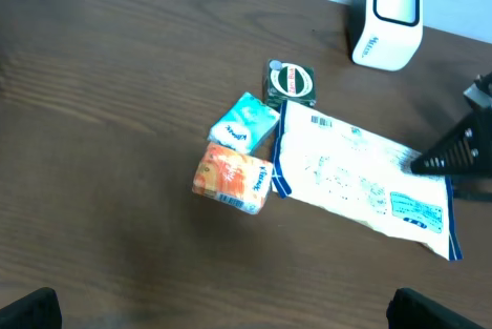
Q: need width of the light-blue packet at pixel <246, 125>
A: 0.050 meters.
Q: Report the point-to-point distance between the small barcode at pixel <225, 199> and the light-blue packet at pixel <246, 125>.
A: 0.086 meters.
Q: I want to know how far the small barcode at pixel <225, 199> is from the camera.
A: 0.347 meters.
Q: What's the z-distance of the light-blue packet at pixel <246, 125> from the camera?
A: 0.373 meters.
